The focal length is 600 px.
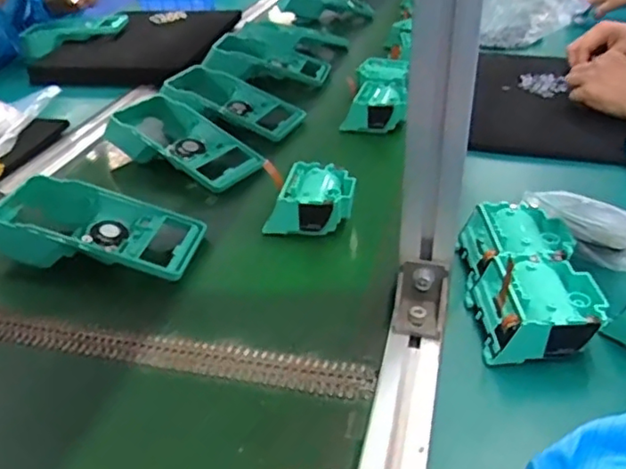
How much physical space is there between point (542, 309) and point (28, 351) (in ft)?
1.210

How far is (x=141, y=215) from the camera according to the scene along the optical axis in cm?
56.4

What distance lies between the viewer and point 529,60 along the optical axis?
943 millimetres

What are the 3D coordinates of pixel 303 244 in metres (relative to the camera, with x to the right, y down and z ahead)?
(-0.009, 0.009, 0.560)

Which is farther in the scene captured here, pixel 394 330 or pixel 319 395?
pixel 394 330

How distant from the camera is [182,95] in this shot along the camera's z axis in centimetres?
74.9

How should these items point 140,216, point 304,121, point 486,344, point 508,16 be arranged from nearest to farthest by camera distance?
point 486,344 < point 140,216 < point 304,121 < point 508,16

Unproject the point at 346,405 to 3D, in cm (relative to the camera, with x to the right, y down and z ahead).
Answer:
(2.2, 11.1, 39.1)

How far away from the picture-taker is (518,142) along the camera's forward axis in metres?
0.669

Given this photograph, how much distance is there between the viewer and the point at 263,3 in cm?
128.7

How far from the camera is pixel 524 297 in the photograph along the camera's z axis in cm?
40.8

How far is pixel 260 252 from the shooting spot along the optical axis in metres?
0.551

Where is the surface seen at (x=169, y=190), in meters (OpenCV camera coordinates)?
(-0.158, -0.049, 0.667)

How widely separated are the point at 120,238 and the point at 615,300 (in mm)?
423

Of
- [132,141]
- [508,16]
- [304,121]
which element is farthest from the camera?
[508,16]

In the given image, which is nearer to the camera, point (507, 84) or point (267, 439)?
point (267, 439)

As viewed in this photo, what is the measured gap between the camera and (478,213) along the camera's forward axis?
504 mm

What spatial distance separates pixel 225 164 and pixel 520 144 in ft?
1.092

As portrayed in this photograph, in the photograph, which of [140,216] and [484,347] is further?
[140,216]

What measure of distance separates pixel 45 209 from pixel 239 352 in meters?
0.270

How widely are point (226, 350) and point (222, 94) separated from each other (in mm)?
484

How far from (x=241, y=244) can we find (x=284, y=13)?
0.804 meters

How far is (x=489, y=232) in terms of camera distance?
1.581 feet
